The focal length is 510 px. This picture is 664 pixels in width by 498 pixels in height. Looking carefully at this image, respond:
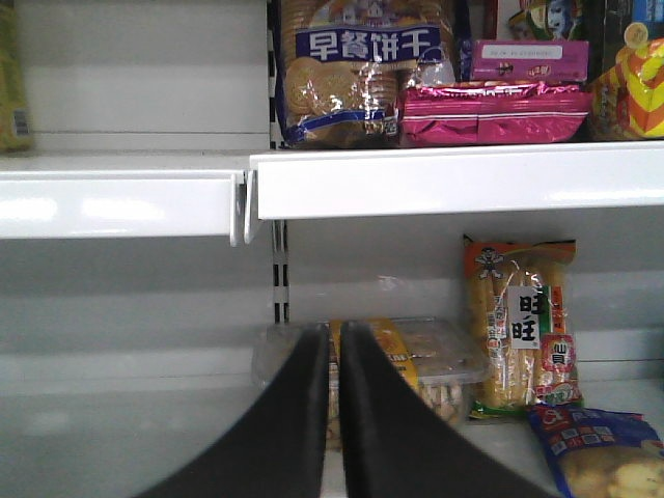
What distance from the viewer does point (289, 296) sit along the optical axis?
0.633 meters

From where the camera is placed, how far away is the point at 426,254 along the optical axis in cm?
63.1

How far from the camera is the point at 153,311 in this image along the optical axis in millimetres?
629

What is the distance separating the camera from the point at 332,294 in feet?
2.083

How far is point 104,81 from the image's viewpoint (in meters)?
0.573

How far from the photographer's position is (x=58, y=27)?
1.829 feet

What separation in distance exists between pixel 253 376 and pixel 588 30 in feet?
1.531

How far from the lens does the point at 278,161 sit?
250 millimetres

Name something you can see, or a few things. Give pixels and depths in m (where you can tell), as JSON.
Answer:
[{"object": "shelf lip", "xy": [457, 180], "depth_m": 0.251}, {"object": "clear snack tub", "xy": [451, 358]}]

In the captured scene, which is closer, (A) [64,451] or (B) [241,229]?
(B) [241,229]

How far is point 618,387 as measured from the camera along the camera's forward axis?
2.116 feet

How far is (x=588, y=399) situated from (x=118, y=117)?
0.644m

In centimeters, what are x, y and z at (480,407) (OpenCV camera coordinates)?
(16.5, 19.3, 57.4)

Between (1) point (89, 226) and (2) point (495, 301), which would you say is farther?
(2) point (495, 301)

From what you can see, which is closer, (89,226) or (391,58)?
(89,226)

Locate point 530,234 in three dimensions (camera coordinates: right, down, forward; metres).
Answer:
(0.243, 0.000, 0.629)

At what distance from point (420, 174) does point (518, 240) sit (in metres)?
0.423

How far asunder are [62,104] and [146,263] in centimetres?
20.1
